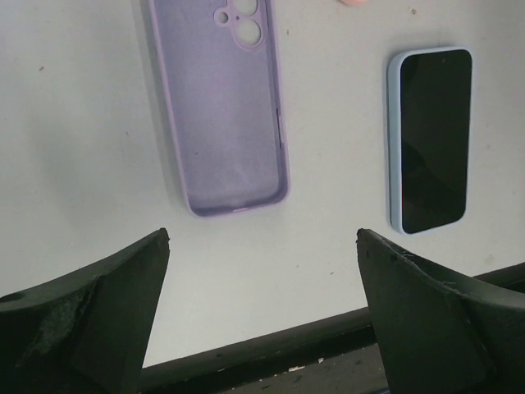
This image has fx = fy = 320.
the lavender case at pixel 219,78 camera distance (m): 0.21
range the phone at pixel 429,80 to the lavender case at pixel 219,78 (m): 0.16
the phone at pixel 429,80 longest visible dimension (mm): 146
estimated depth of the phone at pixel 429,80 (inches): 10
